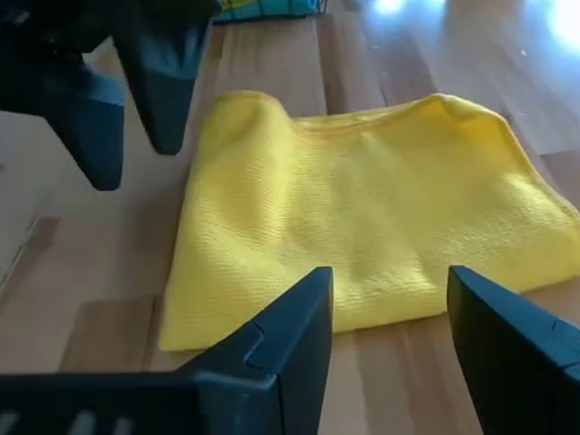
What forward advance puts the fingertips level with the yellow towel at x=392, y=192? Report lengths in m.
0.136 meters along the approach axis.
